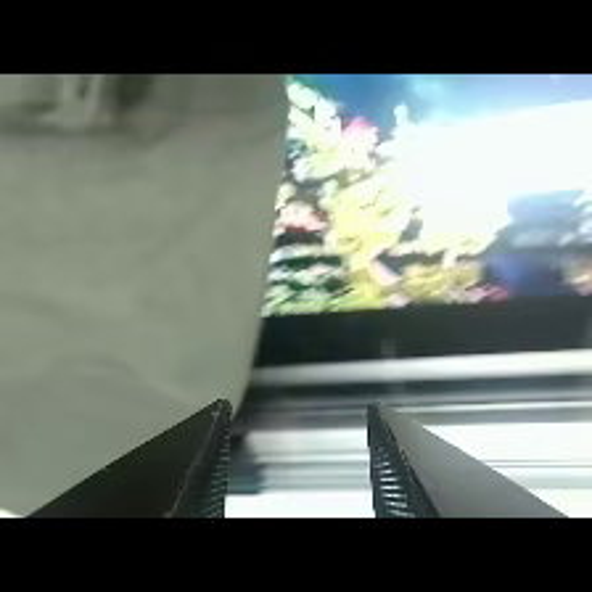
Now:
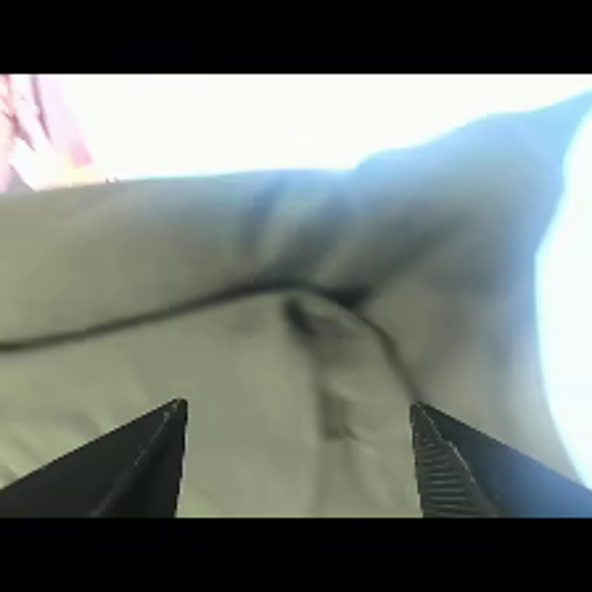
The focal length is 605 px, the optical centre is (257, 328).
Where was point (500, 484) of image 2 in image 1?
on the gripper
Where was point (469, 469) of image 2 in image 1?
on the gripper
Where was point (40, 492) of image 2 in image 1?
on the gripper
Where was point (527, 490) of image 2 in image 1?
on the gripper
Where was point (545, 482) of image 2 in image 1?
on the gripper
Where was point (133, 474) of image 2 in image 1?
on the gripper
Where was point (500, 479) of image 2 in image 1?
on the gripper
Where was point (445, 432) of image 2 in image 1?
on the gripper
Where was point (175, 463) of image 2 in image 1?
on the gripper
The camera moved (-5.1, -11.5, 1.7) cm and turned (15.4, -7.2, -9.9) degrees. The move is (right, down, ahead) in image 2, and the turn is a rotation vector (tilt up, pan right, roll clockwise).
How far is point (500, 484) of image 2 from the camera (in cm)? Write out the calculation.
In image 1: it moves with the camera, so can't triangulate
Depth by eye ≈ 11.6 cm
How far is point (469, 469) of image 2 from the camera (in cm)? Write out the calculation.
In image 1: it moves with the camera, so can't triangulate
Depth by eye ≈ 12.8 cm
